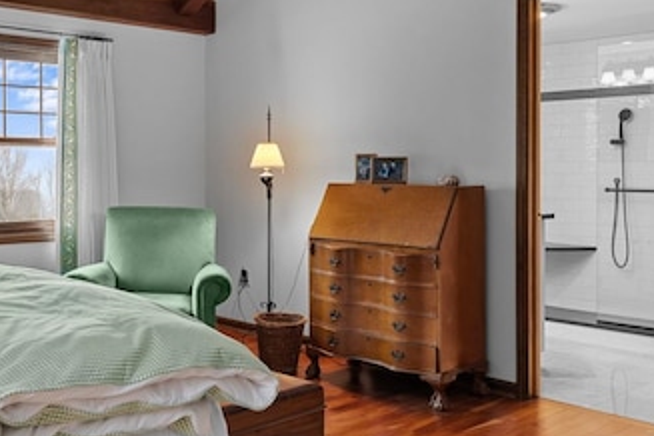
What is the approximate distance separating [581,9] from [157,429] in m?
5.03

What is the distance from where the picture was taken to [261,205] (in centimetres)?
584

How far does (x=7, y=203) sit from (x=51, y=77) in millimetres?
932

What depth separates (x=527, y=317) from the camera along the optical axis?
4404 mm

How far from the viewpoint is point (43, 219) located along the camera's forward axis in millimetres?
5345

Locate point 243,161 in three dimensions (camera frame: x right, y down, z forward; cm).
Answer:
(-63, -43, 595)

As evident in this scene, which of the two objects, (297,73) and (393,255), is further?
(297,73)

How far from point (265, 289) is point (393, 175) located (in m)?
1.53

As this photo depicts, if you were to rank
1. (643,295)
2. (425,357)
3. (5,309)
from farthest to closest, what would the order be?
(643,295) > (425,357) > (5,309)

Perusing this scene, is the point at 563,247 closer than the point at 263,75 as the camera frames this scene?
No

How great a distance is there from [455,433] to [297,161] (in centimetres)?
233

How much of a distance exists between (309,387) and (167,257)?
2892 mm

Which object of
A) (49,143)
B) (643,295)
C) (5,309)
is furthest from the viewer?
(643,295)

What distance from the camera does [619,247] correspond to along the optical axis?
674cm

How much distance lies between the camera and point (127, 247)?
5.02 m

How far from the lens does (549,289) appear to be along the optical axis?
273 inches

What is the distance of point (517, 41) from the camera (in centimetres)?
437

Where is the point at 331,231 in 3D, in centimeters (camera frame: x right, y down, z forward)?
(2, 7, 466)

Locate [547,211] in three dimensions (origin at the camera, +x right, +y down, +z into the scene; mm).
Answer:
(1878, -72, 7237)

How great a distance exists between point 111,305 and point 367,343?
8.49ft

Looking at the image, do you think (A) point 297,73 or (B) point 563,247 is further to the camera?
(B) point 563,247

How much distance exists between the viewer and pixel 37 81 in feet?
17.5

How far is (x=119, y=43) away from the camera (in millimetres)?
5599
